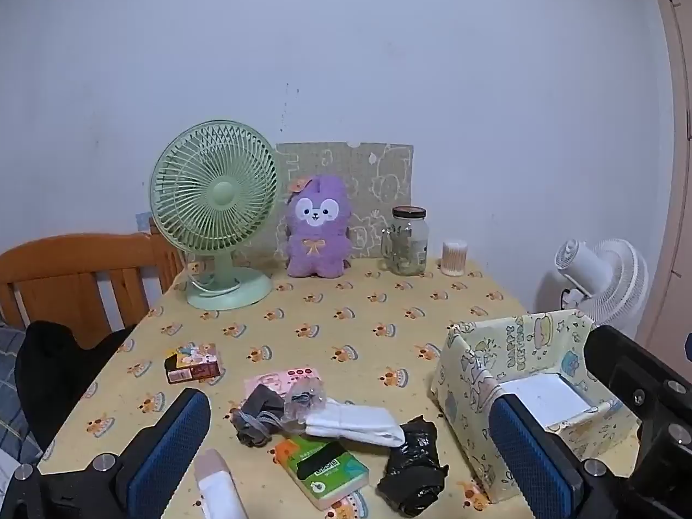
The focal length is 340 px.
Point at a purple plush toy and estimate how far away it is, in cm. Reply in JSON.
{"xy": [318, 210], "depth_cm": 69.4}
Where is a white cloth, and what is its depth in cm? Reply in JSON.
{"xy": [367, 424], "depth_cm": 28.1}
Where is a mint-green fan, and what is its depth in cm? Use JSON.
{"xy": [213, 178], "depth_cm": 45.6}
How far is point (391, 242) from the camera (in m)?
0.725
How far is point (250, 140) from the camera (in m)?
0.474
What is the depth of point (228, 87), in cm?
62.8
